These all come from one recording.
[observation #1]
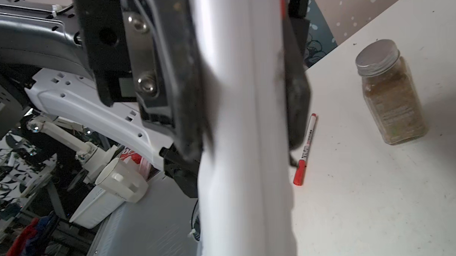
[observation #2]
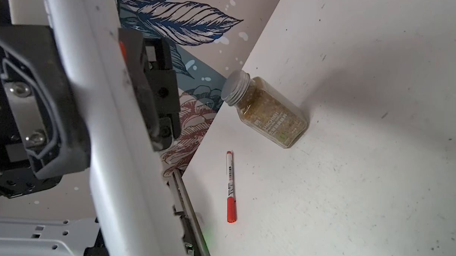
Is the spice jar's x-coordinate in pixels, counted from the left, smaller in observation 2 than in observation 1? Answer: yes
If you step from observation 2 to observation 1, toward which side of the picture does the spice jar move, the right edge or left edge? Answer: right edge
